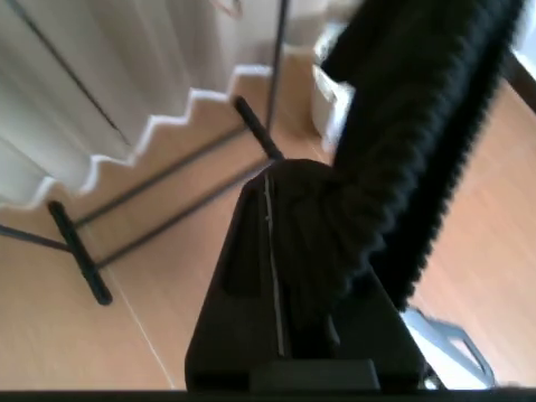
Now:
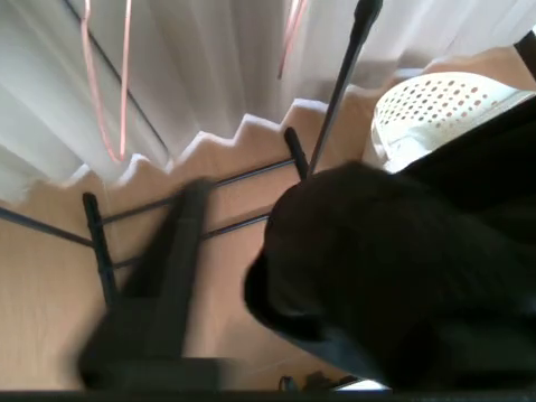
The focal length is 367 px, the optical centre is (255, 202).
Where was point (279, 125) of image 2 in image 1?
[226, 96]
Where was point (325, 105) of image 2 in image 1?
[266, 68]
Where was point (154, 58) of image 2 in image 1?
[95, 43]
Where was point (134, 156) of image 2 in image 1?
[95, 157]
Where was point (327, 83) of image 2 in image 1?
[265, 44]
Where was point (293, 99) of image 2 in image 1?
[234, 66]
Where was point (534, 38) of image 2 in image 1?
out of view
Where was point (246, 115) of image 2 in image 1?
[192, 91]
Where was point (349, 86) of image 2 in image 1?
[286, 46]
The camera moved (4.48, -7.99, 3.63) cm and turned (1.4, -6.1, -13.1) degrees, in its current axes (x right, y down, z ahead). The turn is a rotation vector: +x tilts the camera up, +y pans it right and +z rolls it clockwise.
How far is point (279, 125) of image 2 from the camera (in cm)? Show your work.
In image 1: (226, 96)
Lens distortion: small
With the camera's turn undone = (226, 96) rotated by (-1.4, 6.1, 13.1) degrees = (288, 106)
Disparity in y = 106 - 125 = -19 px
Pixels from centre = 106 - 202 = -96 px
Depth = (focal length · move down - pixels from centre · move ahead) / disparity = (367 · (-7.99) - (-96) · 3.63) / (-19) = (-2932.33 - (-348.48)) / (-19) = -2583.85 / (-19) = 136.0 cm
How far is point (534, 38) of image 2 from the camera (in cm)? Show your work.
In image 1: out of view, so can't triangulate
Depth ≈ 132.8 cm
